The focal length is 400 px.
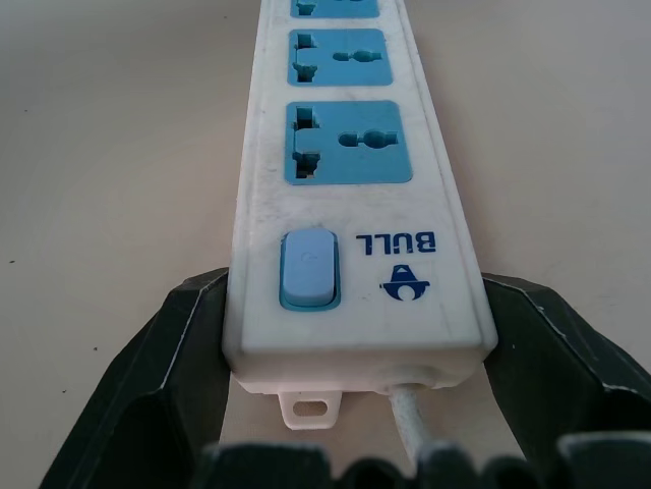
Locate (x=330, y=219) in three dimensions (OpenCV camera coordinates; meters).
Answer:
(0.002, -0.006, 0.092)

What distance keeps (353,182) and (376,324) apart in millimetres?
37

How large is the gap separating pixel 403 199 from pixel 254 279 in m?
0.04

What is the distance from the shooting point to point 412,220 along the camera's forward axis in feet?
0.30

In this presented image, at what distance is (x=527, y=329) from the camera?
0.07 m

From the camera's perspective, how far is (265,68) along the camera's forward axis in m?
0.12

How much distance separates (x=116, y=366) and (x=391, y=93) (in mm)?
99

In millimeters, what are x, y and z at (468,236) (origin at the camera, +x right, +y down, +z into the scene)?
(33, -2, 91)

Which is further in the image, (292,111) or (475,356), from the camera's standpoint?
(292,111)

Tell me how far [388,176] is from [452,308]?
3.7 cm

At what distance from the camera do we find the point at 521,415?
0.07 metres

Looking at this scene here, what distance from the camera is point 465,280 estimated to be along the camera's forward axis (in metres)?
0.08

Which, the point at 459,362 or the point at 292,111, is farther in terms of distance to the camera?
the point at 292,111

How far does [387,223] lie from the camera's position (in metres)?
0.09

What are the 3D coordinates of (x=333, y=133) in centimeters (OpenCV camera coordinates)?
(0.3, -2.9, 10.7)

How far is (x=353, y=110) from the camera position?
11.2 centimetres

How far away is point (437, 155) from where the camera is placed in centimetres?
10.5

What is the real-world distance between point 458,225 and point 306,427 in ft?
0.20

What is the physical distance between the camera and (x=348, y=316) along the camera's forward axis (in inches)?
3.12

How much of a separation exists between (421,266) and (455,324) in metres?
0.01
